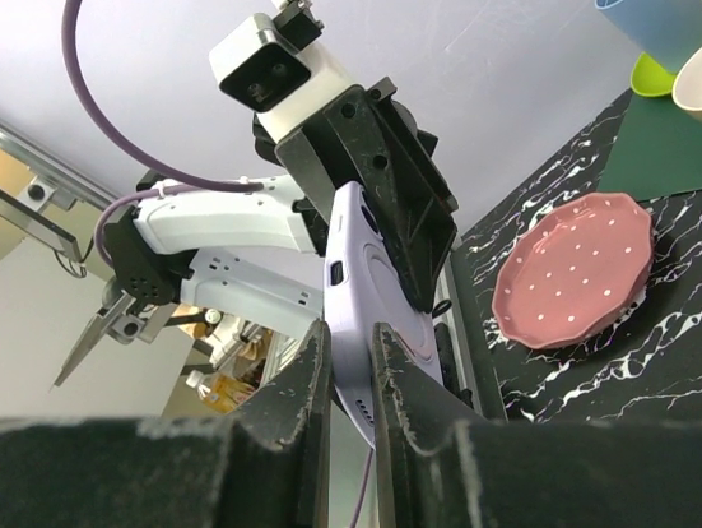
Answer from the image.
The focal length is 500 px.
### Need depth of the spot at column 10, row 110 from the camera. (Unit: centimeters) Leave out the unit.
77.4

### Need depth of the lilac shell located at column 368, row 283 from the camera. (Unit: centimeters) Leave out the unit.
19.0

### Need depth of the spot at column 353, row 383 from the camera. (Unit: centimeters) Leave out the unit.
14.7

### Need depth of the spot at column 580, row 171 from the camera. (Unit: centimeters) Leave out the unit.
64.5

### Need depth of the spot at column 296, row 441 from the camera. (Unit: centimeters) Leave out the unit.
6.1

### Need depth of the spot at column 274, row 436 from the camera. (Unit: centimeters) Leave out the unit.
6.8

